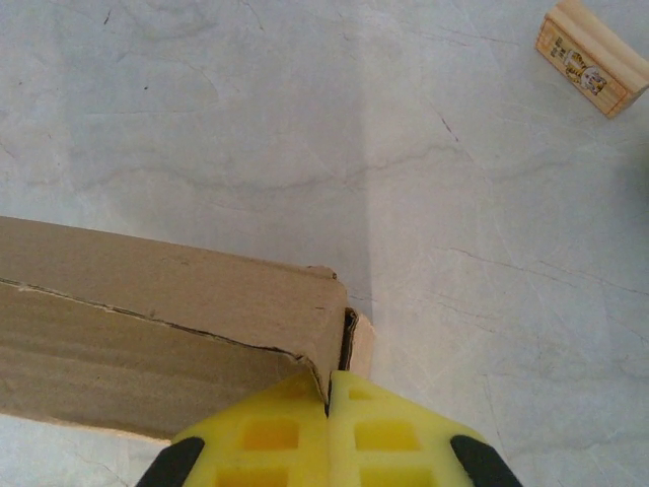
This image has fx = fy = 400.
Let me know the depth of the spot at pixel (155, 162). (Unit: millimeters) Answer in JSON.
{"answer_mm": 292}
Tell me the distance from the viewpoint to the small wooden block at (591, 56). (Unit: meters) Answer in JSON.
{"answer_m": 0.193}
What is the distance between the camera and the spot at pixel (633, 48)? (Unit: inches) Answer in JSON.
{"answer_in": 8.4}
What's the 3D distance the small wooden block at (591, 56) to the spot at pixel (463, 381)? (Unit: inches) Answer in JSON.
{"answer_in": 6.9}
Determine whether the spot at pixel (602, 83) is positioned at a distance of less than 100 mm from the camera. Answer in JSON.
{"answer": false}
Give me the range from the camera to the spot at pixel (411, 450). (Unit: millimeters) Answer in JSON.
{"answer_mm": 64}
